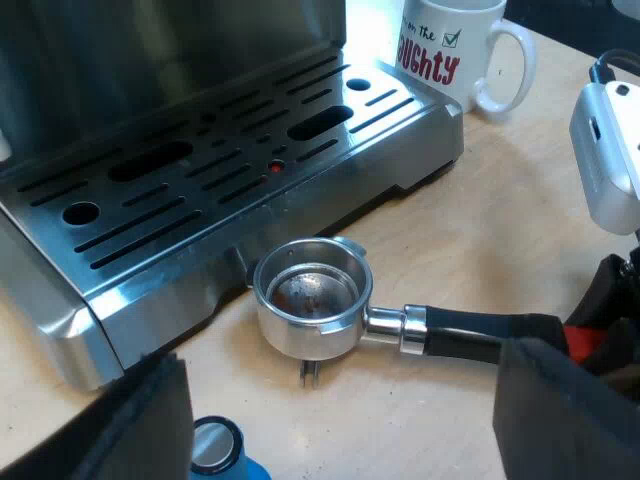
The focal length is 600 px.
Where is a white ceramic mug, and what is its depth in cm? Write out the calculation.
Position in the image: (470, 50)
Edges: (396, 59), (535, 59)
Span in pixels = 535 - 396 = 139 px
Real span ~ 11.6 cm
Depth = focal length * real span / span in pixels = 600 * 11.6 / 139 = 50.1 cm
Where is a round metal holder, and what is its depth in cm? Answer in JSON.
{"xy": [310, 300], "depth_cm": 31.3}
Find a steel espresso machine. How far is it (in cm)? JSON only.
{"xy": [200, 180], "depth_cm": 36.2}
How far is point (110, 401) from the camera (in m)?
0.094
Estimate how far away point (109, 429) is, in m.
0.086
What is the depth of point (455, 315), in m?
0.324
